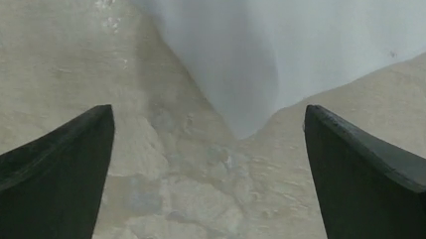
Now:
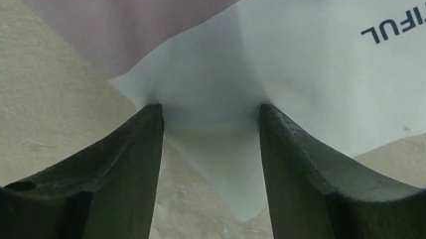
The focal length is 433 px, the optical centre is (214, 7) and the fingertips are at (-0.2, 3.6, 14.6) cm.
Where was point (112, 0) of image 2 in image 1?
out of view
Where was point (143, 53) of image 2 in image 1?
out of view
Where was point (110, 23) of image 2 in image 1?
out of view
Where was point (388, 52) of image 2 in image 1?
out of view
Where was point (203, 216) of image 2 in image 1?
[209, 144]
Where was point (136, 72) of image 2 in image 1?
out of view
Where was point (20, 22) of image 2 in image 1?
out of view
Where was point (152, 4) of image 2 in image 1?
out of view
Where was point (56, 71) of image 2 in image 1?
[82, 0]
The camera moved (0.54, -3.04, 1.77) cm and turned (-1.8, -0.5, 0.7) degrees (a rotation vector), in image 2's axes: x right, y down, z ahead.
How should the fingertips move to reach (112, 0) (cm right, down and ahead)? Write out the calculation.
Same point in image 1: out of view, so can't triangulate
Estimated depth ≈ 13.8 cm
Right of the camera = (x − centre x) × depth ÷ focal length = (112 − 214) × 13.8 ÷ 433 = -3.3 cm
Down from the camera = (y − centre y) × depth ÷ focal length = (0 − 7) × 13.8 ÷ 433 = -0.2 cm
From the fingertips = (right, down, depth) − fingertips = (-3.3, -0.2, 13.8) − (-0.2, 3.6, 14.6) = (-3.1, -3.8, -0.8) cm
Between the fingers? no
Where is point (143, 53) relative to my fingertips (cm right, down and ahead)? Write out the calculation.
Same point in image 1: out of view, so can't triangulate
Estimated depth ≈ 14.5 cm
Right of the camera = (x − centre x) × depth ÷ focal length = (143 − 214) × 14.5 ÷ 433 = -2.4 cm
Down from the camera = (y − centre y) × depth ÷ focal length = (53 − 7) × 14.5 ÷ 433 = 1.5 cm
From the fingertips = (right, down, depth) − fingertips = (-2.4, 1.5, 14.5) − (-0.2, 3.6, 14.6) = (-2.2, -2.1, -0.1) cm
Between the fingers? maybe
